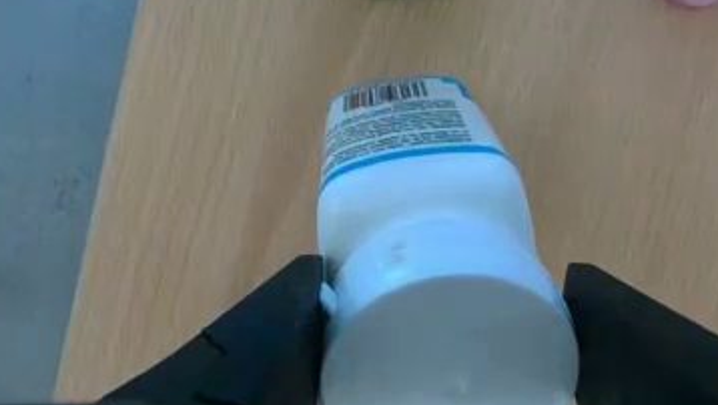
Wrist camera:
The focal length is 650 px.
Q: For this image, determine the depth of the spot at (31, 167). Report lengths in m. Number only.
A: 1.26
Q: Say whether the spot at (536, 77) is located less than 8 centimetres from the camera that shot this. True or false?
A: False.
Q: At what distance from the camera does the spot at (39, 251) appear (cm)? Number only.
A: 127
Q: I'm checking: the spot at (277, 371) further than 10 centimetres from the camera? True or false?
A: False.
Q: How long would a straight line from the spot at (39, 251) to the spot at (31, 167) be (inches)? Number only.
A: 6
